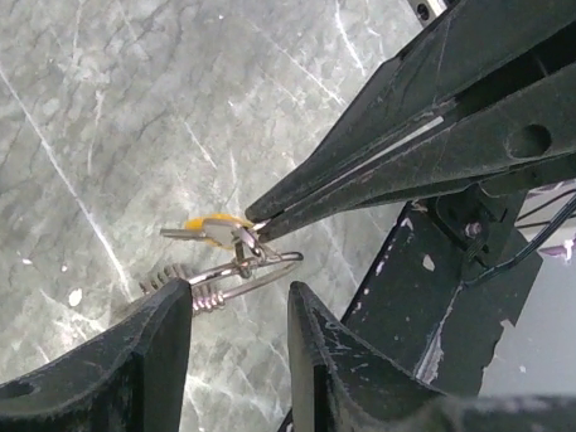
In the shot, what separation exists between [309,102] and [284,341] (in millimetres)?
153

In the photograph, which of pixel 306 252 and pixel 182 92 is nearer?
pixel 182 92

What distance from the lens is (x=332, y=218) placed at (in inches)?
13.68

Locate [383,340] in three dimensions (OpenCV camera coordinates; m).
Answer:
(0.061, 0.079, 0.348)

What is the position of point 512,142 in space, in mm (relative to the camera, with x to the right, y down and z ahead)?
(53, -17, 131)

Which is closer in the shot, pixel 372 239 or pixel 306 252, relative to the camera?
pixel 306 252

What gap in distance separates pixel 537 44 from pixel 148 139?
220 mm

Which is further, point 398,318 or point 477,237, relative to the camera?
point 477,237

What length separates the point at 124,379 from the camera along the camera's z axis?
0.081 m

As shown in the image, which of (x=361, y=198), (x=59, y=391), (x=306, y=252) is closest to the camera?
(x=59, y=391)

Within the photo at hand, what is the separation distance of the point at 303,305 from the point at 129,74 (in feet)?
0.731

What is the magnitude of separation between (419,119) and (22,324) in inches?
8.12

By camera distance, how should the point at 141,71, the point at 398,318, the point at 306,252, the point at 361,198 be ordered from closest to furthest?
the point at 361,198
the point at 141,71
the point at 306,252
the point at 398,318

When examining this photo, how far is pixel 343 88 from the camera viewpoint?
373mm

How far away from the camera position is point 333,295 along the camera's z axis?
33.7 centimetres

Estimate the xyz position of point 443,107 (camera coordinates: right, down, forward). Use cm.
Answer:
(3.8, -2.7, 13.6)

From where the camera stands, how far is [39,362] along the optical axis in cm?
24.9

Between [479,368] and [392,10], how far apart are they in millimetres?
266

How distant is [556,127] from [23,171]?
0.768 ft

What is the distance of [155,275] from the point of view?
0.933 feet

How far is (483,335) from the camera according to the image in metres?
0.388

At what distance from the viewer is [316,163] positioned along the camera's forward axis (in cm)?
15.4

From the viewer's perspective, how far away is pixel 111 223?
0.911 feet
